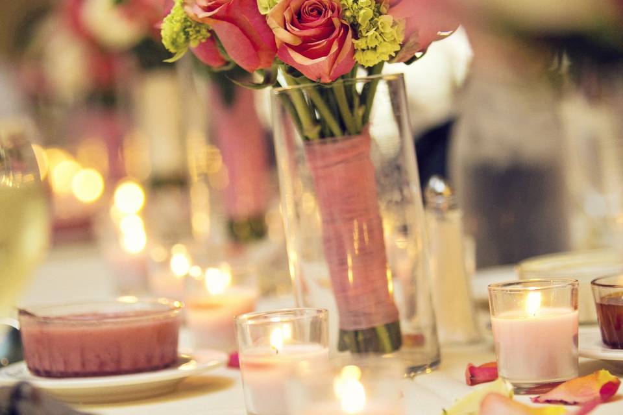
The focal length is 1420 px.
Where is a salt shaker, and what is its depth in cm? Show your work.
Position in the image: (449, 266)
Endpoints: (437, 176), (459, 343)
Span in pixels = √((459 − 437)² + (343 − 176)²) = 168 px
Physical span ≈ 12.4 cm
Distance = focal length × physical span / span in pixels = 1420 × 12.4 / 168 = 104.8 cm
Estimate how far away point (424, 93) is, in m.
1.371
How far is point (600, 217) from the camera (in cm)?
153.3
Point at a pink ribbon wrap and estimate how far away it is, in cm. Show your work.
Position in the image: (352, 230)
Endpoints: (336, 141), (369, 327)
Span in pixels = √((369 − 336)² + (327 − 141)²) = 189 px
Physical span ≈ 12.3 cm
Distance = focal length × physical span / span in pixels = 1420 × 12.3 / 189 = 92.4 cm
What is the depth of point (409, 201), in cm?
93.7
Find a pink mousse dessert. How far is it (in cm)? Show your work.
Position in the image: (100, 337)
Endpoints: (23, 342), (178, 332)
Span in pixels = √((178 − 23)² + (342 − 332)²) = 155 px
Physical span ≈ 10.0 cm
Distance = focal length × physical span / span in pixels = 1420 × 10.0 / 155 = 91.6 cm
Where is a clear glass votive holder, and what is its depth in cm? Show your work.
Position in the image: (535, 331)
Endpoints: (533, 279), (538, 392)
Span in pixels = √((538 − 533)² + (392 − 279)²) = 113 px
Physical span ≈ 6.7 cm
Distance = focal length × physical span / span in pixels = 1420 × 6.7 / 113 = 84.2 cm
